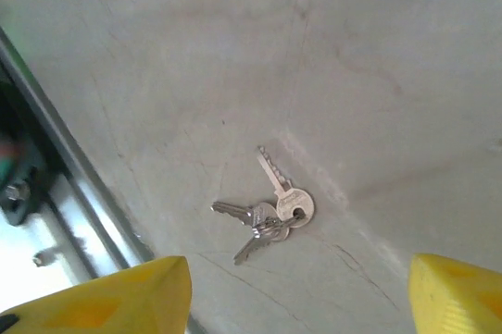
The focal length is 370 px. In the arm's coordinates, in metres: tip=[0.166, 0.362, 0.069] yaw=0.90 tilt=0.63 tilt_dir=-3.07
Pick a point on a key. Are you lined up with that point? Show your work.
Key: pixel (293, 198)
Where the gripper would land if lowered straight down: (361, 224)
Gap right in the picture ≈ -0.030 m
Gap up in the picture ≈ 0.008 m
Picture right, in the arm's axes = (cos(yaw), sin(yaw)) = (cos(0.90), sin(0.90)) = (0.622, 0.783)
Picture up, in the arm's axes = (-sin(yaw), cos(yaw)) = (-0.783, 0.622)
Move = gap right · picture right + gap up · picture up = -0.030 · (0.622, 0.783) + 0.008 · (-0.783, 0.622) = (-0.025, -0.019) m
Goal = tip + move = (0.166, 0.362) + (-0.025, -0.019) = (0.141, 0.343) m
Length of the move = √((-0.025)² + (-0.019)²) = 0.031 m
Lined up (within 0.02 m)? 0.031 ≥ 0.02, so no
